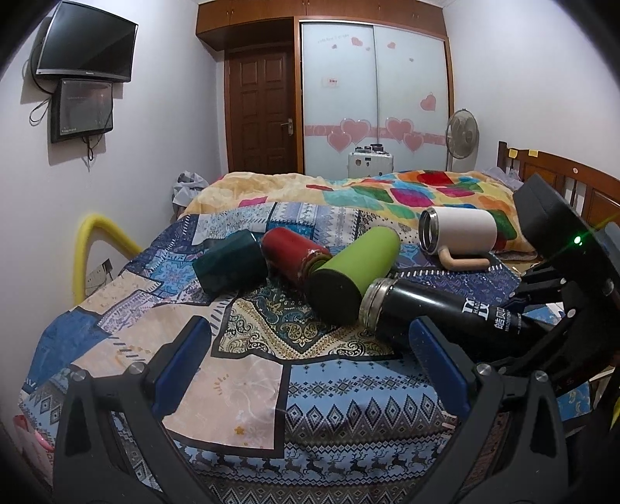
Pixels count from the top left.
Checking: how far is the green flask at (x=352, y=267) from my camera right now? Report lengths in cm. Tell me briefly. Roughly 23.2 cm from the viewpoint.
Which one is more distant from the lens: the spot at (x=472, y=138) or the spot at (x=446, y=308)? Answer in a sentence. The spot at (x=472, y=138) is the more distant one.
Do you have the white mug in sight? Yep.
Given the spot at (x=413, y=257) and the fan at (x=460, y=131), return the one closer to the camera. Answer in a sentence. It looks like the spot at (x=413, y=257) is nearer.
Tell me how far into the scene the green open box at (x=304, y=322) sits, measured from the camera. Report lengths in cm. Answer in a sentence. I'd need a view that shows the green open box, and this one doesn't.
